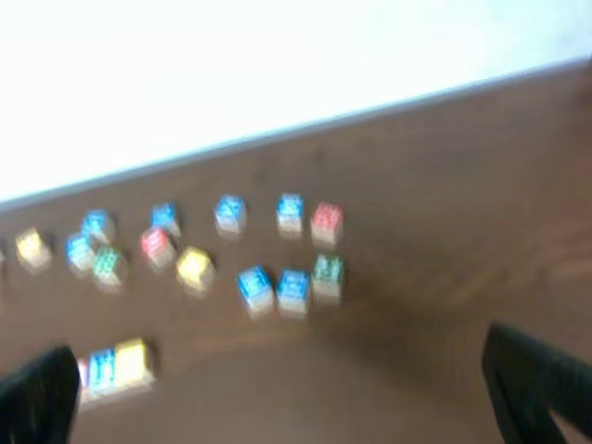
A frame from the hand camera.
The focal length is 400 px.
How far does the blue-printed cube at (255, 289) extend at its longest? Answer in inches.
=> roughly 2.0 inches
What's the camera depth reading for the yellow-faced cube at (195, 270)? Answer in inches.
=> roughly 18.3 inches
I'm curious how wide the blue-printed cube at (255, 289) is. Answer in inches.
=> roughly 1.3 inches
